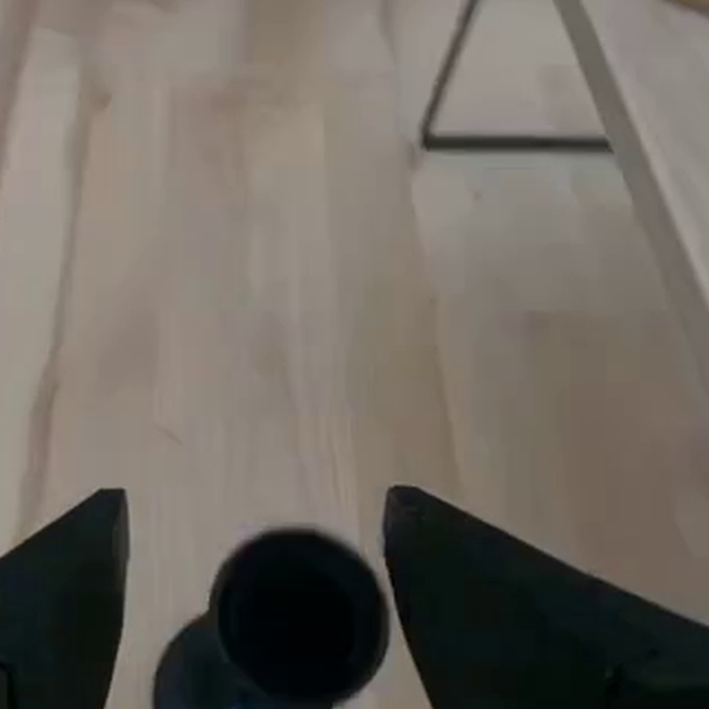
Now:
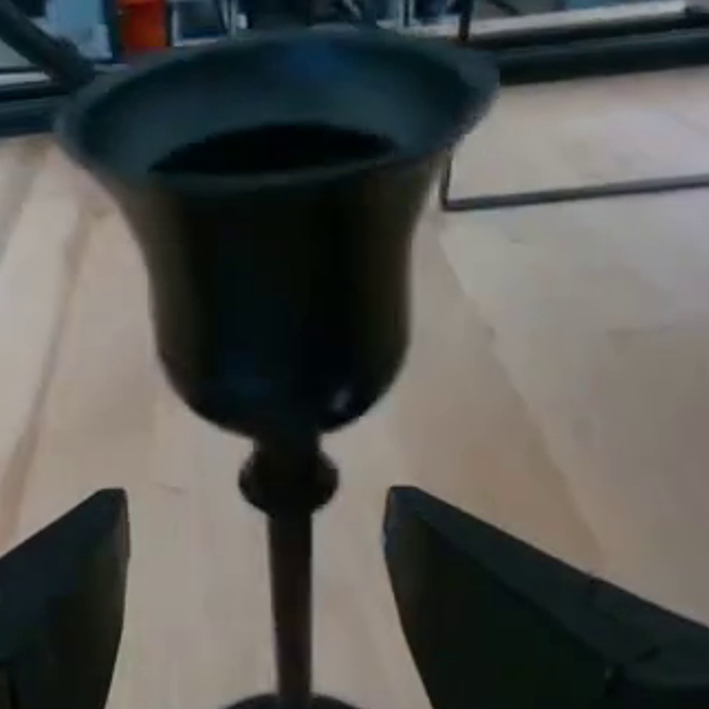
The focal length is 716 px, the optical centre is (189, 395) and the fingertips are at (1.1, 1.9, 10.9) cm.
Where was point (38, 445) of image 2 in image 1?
[57, 396]
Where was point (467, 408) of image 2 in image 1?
[401, 382]
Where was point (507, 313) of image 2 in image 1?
[451, 274]
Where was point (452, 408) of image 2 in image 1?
[390, 381]
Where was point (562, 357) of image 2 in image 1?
[485, 337]
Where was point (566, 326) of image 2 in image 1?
[496, 303]
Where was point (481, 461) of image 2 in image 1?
[404, 443]
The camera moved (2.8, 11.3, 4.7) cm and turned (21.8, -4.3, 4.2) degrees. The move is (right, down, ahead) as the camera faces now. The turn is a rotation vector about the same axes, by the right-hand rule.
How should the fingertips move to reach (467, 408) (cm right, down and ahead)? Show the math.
Same point in image 1: (401, 382)
Lens distortion: small
With the camera's turn undone = (401, 382) rotated by (-21.8, 4.3, -4.2) degrees = (487, 650)
Shift in y = 650 − 408 = 242 px
Pixels from centre = 650 − 395 = 255 px
Depth = (focal length × move down − pixels from centre × move ahead) ÷ shift = (716 × 11.3 − 255 × 4.7) ÷ 242 = (8090.8 − 1198.5) ÷ 242 = 6892.3 ÷ 242 = 28.5 cm
Right of the camera = (x − centre x) × depth ÷ focal length = (467 − 189) × 28.5 ÷ 716 = 11.1 cm
Down from the camera = (y − centre y) × depth ÷ focal length = (408 − 395) × 28.5 ÷ 716 = 0.5 cm
Offset = (right, down, depth) − fingertips = (11.1, 0.5, 28.5) − (1.1, 1.9, 10.9) = (10.0, -1.4, 17.6) cm
Would the fingertips close on that exact spot? no
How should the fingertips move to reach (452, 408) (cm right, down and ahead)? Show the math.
Same point in image 1: (390, 381)
Lens distortion: small
With the camera's turn undone = (390, 381) rotated by (-21.8, 4.3, -4.2) degrees = (474, 650)
Shift in y = 650 − 408 = 242 px
Pixels from centre = 650 − 395 = 255 px
Depth = (focal length × move down − pixels from centre × move ahead) ÷ shift = (716 × 11.3 − 255 × 4.7) ÷ 242 = (8090.8 − 1198.5) ÷ 242 = 6892.3 ÷ 242 = 28.5 cm
Right of the camera = (x − centre x) × depth ÷ focal length = (452 − 189) × 28.5 ÷ 716 = 10.5 cm
Down from the camera = (y − centre y) × depth ÷ focal length = (408 − 395) × 28.5 ÷ 716 = 0.5 cm
Offset = (right, down, depth) − fingertips = (10.5, 0.5, 28.5) − (1.1, 1.9, 10.9) = (9.4, -1.4, 17.6) cm
Would the fingertips close on that exact spot? no
